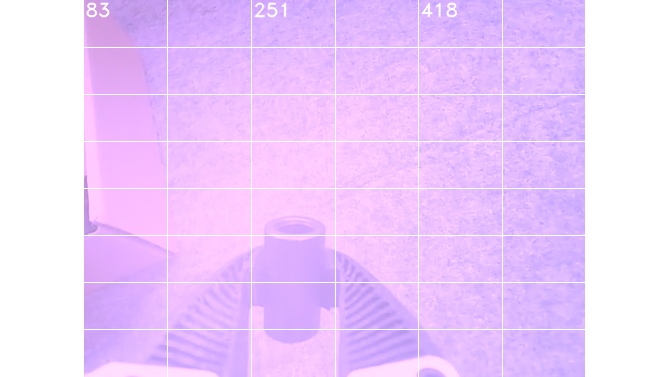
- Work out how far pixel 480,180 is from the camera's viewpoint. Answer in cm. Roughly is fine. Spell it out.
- twenty-one centimetres
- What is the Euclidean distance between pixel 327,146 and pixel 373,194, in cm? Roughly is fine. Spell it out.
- five centimetres
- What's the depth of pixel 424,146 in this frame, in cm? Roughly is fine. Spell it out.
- twenty-three centimetres
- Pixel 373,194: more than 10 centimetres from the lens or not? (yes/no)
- yes
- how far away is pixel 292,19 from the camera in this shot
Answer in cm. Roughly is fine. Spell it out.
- thirty-one centimetres
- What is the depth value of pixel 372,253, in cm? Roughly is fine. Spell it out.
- twenty-one centimetres
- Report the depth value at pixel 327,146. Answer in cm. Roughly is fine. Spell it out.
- twenty-five centimetres
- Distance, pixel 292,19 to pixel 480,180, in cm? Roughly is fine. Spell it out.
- twenty-one centimetres
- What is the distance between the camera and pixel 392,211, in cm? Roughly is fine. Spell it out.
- twenty-two centimetres
